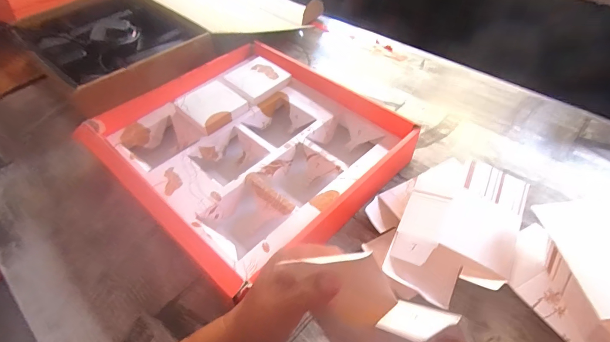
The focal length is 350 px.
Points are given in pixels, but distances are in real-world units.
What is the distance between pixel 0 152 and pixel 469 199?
0.74 meters

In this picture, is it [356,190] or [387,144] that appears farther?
[387,144]

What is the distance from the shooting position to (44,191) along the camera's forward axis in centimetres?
53.9

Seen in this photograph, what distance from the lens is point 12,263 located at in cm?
46.0

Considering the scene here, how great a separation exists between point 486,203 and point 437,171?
0.07 meters

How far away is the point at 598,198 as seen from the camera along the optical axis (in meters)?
0.49

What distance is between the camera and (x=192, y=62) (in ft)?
2.29

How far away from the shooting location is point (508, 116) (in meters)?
0.61

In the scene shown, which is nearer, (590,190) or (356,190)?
(356,190)

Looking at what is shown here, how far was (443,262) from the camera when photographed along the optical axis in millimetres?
400

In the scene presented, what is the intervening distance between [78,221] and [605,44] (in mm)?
1240

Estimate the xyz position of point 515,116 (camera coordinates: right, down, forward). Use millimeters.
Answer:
(363, -95, 608)

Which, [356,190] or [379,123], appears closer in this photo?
[356,190]

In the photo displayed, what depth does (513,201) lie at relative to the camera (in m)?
0.44

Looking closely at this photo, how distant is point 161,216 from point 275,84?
30.2cm

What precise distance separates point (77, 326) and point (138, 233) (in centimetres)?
12.5

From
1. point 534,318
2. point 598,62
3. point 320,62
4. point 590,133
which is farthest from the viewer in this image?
point 598,62

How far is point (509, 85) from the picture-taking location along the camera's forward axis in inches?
26.25

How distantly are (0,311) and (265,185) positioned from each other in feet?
3.99

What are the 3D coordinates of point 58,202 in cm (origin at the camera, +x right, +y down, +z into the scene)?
(-36.4, 4.6, 52.0)

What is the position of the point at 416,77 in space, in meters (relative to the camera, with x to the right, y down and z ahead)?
(0.220, -0.186, 0.698)

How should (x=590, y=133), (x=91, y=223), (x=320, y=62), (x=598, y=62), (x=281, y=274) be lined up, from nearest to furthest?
(x=281, y=274) < (x=91, y=223) < (x=590, y=133) < (x=320, y=62) < (x=598, y=62)

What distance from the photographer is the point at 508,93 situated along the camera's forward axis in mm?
649
